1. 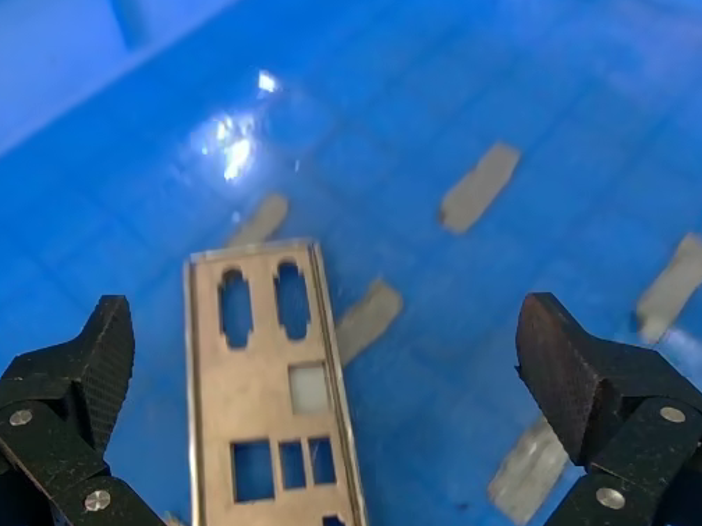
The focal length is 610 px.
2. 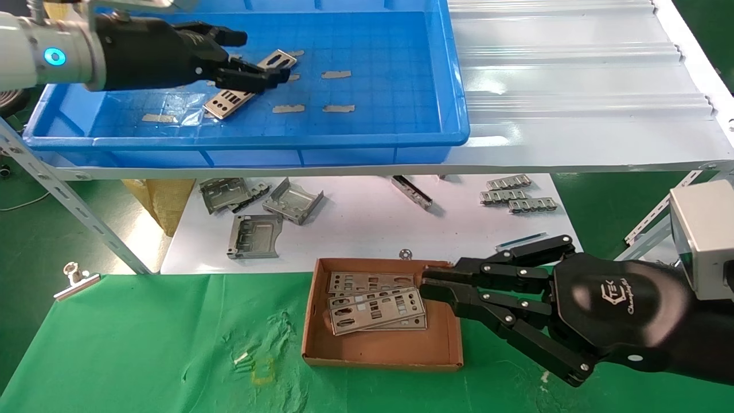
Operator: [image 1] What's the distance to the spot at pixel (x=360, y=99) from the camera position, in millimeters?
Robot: 369
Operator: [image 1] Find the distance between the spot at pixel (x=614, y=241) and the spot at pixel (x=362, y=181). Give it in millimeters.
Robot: 128
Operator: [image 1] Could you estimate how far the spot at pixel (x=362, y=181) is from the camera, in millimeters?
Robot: 332
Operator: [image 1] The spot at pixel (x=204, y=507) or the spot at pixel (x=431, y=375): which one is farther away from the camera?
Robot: spot at pixel (x=431, y=375)
